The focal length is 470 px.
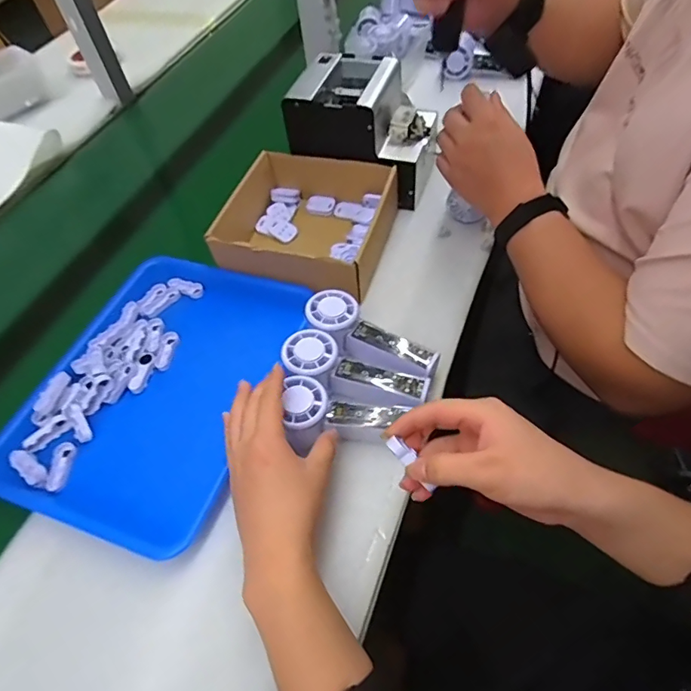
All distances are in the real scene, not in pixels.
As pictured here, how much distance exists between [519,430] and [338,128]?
0.48 m

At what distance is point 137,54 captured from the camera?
4.097 feet

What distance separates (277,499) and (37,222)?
0.70 metres

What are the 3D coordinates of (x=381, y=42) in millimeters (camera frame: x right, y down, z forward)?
(67, -554, 907)

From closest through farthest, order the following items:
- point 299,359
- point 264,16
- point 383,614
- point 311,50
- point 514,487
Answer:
point 514,487 → point 299,359 → point 383,614 → point 311,50 → point 264,16

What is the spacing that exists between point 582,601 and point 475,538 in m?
0.13

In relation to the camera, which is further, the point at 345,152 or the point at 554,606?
the point at 345,152

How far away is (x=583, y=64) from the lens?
675 mm

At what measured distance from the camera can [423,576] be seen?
0.56 m

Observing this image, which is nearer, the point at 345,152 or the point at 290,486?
the point at 290,486

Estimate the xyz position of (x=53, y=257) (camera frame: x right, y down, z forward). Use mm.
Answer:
(-486, -144, 803)

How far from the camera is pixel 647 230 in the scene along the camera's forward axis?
17.27 inches

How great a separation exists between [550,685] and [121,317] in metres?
0.66

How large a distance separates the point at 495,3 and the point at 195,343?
1.688 feet

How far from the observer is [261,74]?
103.0 cm

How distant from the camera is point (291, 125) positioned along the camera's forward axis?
0.65m

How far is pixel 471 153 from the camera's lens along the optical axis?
52.1 cm

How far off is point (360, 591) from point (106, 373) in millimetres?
358

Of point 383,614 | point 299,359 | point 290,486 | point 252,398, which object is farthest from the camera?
point 383,614

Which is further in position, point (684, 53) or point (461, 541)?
point (461, 541)

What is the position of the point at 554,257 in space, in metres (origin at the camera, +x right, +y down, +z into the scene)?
(0.208, -0.086, 0.468)

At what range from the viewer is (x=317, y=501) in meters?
0.37

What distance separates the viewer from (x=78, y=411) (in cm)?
51.4
